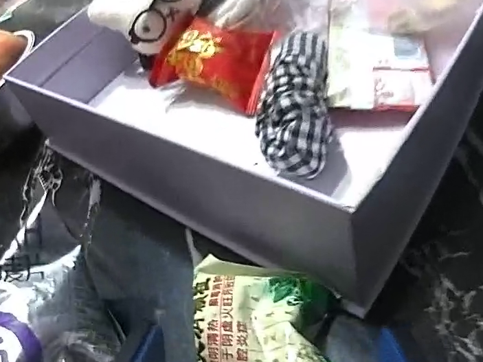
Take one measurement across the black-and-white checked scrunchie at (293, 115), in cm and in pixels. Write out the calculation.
True size ≈ 2.8 cm
Opposite edges: (258, 104), (326, 104)
Apparent size = 326 − 258 = 68 px
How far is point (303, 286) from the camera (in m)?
0.126
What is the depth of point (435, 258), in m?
0.144
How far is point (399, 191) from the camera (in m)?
0.117
